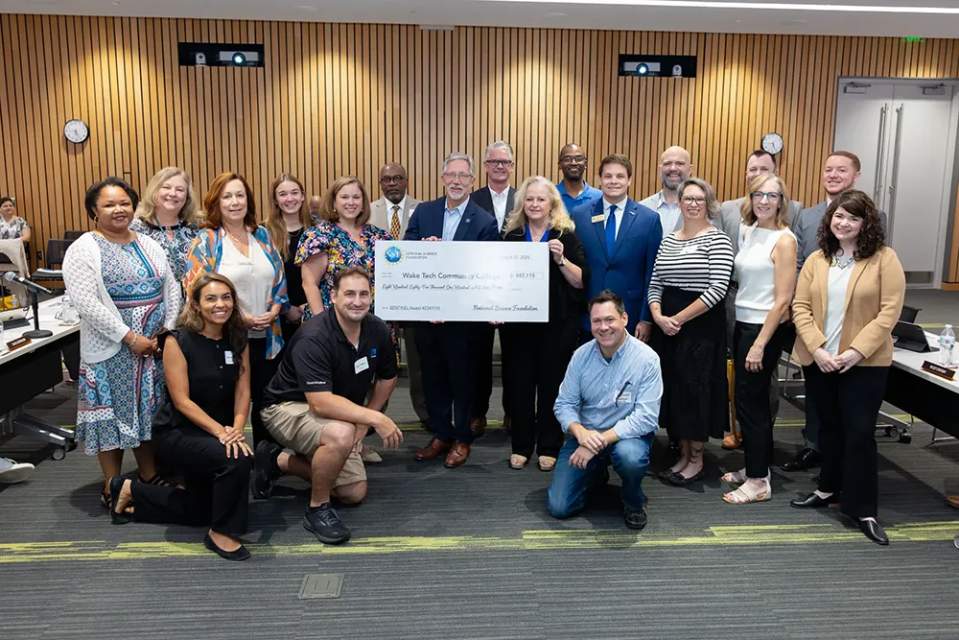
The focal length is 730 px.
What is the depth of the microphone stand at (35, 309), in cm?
420.5
